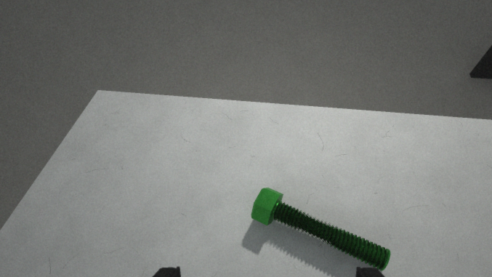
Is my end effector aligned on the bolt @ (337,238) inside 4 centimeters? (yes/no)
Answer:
No.
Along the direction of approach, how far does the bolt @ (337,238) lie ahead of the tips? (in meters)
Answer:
0.110 meters.
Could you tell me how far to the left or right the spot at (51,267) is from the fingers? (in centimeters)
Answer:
Left: 20.4 centimeters.
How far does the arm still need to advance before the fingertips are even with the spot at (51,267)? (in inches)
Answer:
4.5 inches.
